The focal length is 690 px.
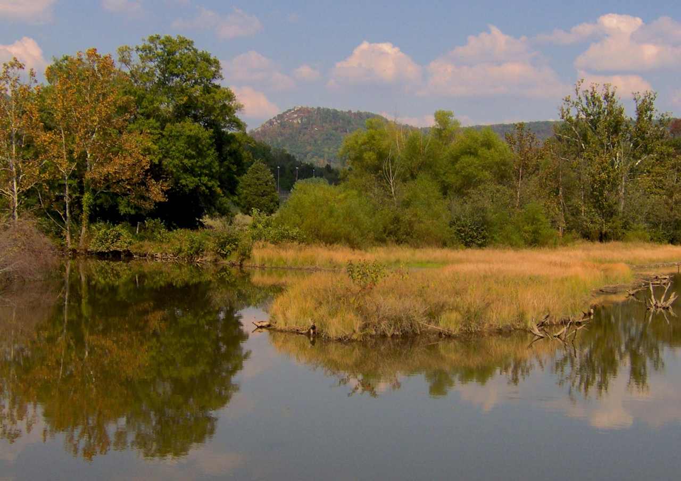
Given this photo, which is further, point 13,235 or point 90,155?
point 90,155

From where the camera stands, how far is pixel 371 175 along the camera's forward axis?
59.2m

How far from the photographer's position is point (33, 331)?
18.3 m

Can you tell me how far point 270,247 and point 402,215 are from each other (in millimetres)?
9320

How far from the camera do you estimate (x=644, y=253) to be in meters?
44.1

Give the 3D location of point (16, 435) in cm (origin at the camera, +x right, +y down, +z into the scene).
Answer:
(-484, 292, 1030)

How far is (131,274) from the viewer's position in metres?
33.5

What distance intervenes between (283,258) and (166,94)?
623 inches

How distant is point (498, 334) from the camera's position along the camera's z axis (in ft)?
61.7

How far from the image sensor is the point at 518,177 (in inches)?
2315

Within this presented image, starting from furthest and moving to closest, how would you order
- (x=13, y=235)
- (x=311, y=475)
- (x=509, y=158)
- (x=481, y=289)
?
(x=509, y=158), (x=13, y=235), (x=481, y=289), (x=311, y=475)

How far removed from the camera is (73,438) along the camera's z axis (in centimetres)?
1023

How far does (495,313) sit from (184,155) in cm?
3035

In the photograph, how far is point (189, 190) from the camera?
4584 cm

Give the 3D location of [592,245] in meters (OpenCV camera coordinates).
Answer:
(17.99, 0.36, 49.19)

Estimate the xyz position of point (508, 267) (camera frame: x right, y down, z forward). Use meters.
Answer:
(6.70, 1.09, 27.50)

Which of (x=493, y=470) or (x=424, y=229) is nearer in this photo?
(x=493, y=470)

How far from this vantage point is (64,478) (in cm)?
893

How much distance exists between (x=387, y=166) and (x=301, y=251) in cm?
2421

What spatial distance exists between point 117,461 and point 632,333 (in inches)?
616

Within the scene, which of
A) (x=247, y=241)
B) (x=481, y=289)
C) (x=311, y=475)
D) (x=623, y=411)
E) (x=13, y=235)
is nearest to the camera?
(x=311, y=475)

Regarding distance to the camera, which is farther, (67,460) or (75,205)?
(75,205)

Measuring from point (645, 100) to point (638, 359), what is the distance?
4961 cm
